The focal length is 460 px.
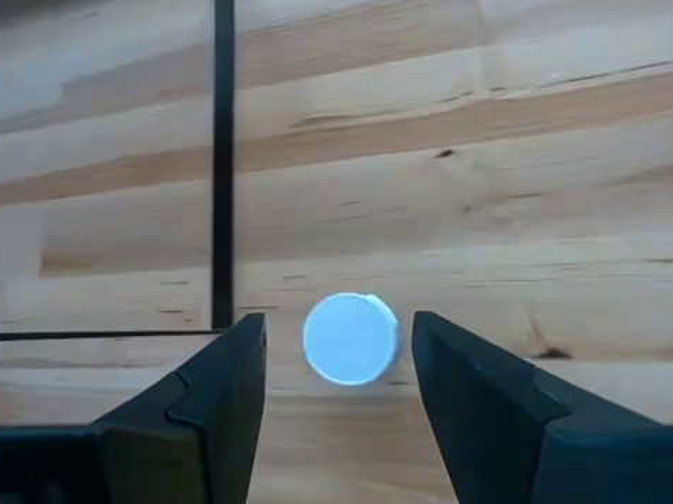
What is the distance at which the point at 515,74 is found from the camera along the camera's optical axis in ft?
0.651

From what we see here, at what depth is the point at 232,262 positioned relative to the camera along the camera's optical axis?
0.209m

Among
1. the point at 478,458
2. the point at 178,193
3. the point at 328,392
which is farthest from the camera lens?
the point at 178,193

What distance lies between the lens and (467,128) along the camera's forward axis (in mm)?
199

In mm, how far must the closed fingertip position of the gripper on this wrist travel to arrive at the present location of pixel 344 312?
21

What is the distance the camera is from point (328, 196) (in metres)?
0.206

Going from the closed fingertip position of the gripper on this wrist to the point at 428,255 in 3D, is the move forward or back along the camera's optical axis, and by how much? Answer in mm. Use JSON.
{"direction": "forward", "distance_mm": 82}

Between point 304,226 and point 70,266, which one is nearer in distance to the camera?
point 304,226

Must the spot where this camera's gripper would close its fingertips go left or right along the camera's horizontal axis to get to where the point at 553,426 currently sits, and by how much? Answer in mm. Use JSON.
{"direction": "right", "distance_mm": 25}

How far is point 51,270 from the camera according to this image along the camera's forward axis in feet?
0.753

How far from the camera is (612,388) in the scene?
170mm

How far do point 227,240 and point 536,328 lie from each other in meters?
0.137

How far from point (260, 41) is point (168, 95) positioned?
0.184 feet

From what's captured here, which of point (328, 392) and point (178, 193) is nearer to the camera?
point (328, 392)

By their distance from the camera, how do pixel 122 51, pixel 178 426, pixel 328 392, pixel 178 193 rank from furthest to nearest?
pixel 122 51 → pixel 178 193 → pixel 328 392 → pixel 178 426

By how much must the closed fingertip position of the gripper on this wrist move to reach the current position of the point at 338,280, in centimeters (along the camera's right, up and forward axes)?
(-0.2, 0.6, 8.8)

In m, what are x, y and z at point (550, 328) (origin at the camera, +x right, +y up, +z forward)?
(0.081, -0.029, 0.178)

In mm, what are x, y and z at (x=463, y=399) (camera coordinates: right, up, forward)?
(22, -26, 81)

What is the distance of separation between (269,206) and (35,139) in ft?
0.504

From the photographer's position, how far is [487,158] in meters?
0.194

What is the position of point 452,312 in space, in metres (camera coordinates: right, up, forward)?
(0.046, -0.025, 0.186)

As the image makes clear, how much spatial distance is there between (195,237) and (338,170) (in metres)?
0.076

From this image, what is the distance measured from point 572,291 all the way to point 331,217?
10.0cm

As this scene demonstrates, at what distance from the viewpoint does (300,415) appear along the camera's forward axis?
0.625 ft

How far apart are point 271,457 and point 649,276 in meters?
0.164

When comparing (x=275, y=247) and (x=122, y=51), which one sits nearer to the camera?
(x=275, y=247)

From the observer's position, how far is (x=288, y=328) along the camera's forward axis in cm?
19.8
